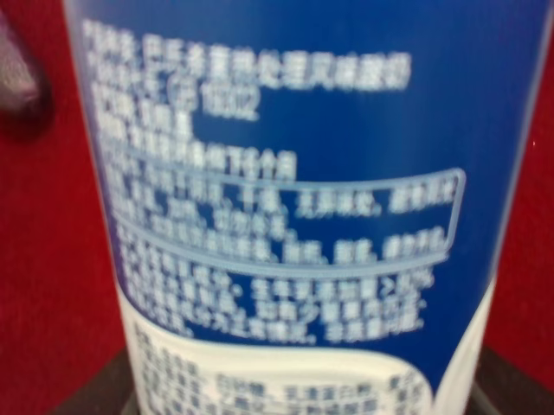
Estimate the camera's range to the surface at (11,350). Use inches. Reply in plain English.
In this image, the depth of the surface at (11,350) is roughly 14.7 inches.

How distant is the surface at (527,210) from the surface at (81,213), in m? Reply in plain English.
In the real scene, the surface at (81,213) and the surface at (527,210) are separated by 0.298 meters, point to point.

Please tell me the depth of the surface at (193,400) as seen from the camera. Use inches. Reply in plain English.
The estimated depth of the surface at (193,400) from the camera is 2.6 inches.

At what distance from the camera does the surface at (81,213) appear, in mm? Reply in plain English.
The camera is separated from the surface at (81,213) by 381 millimeters.

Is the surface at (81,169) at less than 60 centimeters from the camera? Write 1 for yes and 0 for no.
1

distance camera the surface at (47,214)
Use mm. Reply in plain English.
The surface at (47,214) appears at a camera distance of 386 millimeters.

